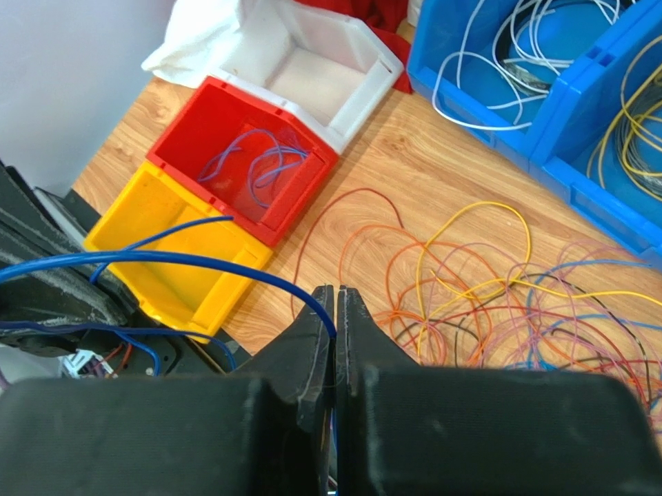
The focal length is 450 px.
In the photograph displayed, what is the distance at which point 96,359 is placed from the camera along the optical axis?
54.0 cm

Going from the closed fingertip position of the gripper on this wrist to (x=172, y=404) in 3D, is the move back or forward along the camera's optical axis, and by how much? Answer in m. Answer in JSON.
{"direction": "back", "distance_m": 0.116}

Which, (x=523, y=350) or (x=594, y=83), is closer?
(x=594, y=83)

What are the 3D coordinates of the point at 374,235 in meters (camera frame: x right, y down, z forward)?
(0.045, -0.012, 0.457)

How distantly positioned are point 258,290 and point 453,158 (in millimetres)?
249

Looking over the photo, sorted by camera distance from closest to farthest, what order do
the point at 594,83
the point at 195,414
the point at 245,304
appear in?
the point at 195,414, the point at 594,83, the point at 245,304

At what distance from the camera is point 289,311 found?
1.528ft

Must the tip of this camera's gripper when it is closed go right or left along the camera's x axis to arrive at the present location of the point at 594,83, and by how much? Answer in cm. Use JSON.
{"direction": "right", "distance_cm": 18.6}

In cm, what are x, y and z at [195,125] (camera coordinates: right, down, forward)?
(-15.8, -14.3, 51.9)

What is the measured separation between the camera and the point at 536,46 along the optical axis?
0.441 m

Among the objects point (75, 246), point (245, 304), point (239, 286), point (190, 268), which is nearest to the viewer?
point (75, 246)

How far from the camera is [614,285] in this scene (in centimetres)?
36.4

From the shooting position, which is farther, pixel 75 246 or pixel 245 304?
pixel 245 304

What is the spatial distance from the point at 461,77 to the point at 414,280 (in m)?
0.217

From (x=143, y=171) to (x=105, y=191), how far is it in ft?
0.567

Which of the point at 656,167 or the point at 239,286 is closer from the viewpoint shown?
the point at 656,167

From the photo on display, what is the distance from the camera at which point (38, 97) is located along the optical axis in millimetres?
629

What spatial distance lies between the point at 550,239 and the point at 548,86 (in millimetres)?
150

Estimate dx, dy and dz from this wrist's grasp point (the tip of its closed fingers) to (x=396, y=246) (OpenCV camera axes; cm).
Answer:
(6.5, -1.8, 29.5)

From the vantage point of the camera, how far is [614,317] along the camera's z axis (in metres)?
0.353

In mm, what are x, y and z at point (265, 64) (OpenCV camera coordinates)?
(-82, -230, 554)

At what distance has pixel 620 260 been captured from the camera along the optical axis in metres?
0.368

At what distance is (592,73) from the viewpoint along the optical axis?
12.21 inches

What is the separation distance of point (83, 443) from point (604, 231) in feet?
1.332

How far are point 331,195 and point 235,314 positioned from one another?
16.7cm

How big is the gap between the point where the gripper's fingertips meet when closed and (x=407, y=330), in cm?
28.0

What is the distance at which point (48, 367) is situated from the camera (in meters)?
0.567
